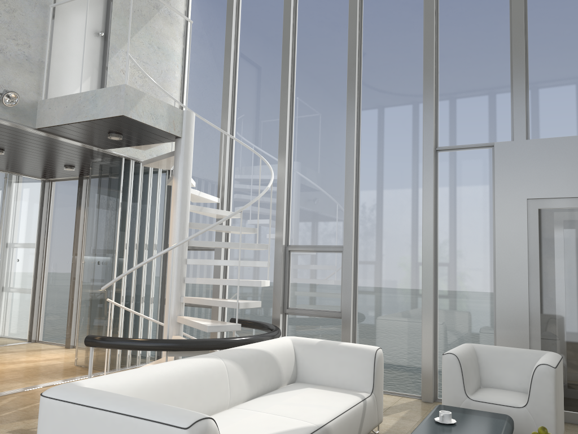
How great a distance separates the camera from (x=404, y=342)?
5492mm

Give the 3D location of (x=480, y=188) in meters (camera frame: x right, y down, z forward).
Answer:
(2.03, -0.30, 5.31)

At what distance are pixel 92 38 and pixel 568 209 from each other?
5592 mm

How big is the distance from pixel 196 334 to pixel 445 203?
3.69m

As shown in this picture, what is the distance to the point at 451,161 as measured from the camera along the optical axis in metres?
5.48

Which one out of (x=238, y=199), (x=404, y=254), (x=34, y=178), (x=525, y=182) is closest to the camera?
(x=525, y=182)

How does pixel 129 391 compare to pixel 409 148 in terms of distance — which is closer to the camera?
pixel 129 391

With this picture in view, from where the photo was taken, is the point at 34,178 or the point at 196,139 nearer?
the point at 196,139

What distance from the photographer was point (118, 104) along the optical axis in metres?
4.72

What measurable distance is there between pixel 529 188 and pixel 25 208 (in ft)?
24.1

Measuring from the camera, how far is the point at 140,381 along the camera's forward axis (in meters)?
2.75

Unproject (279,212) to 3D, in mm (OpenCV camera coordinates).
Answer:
(-124, -60, 6268)

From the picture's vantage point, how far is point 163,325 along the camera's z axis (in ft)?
20.3

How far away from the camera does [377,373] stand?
13.3 feet

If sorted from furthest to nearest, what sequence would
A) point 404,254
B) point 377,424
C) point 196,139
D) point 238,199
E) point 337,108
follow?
point 196,139
point 238,199
point 337,108
point 404,254
point 377,424

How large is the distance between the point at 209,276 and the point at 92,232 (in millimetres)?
1624

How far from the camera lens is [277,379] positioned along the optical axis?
157 inches

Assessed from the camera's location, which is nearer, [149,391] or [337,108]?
[149,391]

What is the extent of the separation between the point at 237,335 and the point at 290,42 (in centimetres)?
386

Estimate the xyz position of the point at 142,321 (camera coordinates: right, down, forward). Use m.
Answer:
(-1.94, 1.39, 6.62)

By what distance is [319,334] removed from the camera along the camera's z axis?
5.97m

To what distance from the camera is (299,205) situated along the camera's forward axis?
6278 millimetres

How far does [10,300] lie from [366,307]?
223 inches
